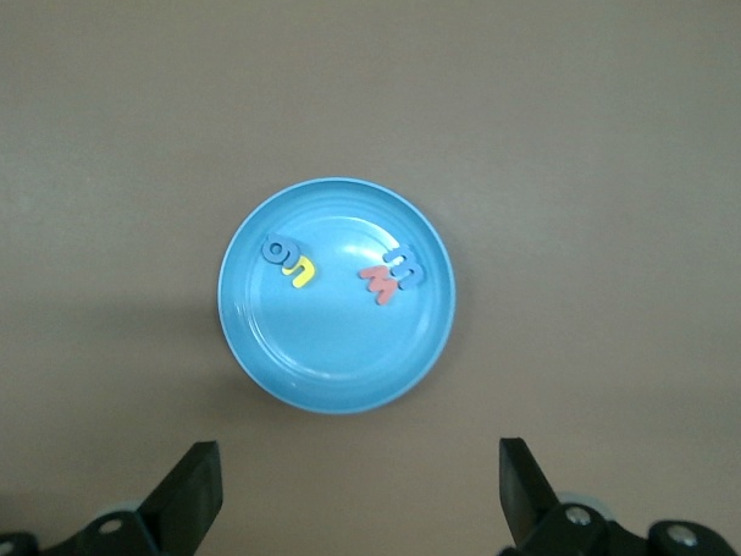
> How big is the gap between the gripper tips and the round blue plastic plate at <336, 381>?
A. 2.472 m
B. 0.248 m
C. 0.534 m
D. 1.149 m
B.
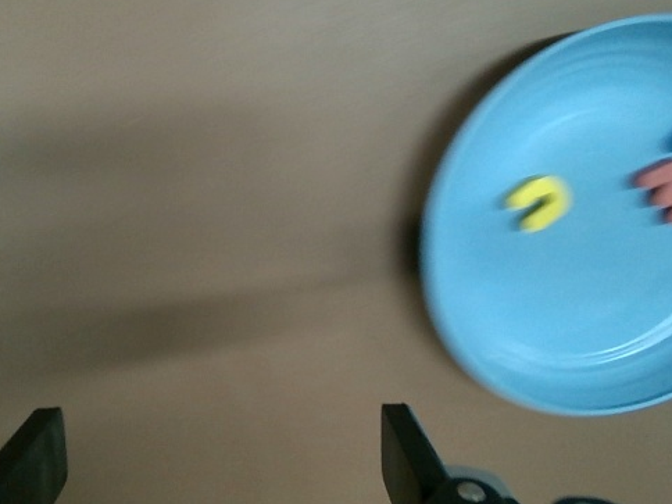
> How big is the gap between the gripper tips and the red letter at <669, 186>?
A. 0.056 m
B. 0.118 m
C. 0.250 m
C.
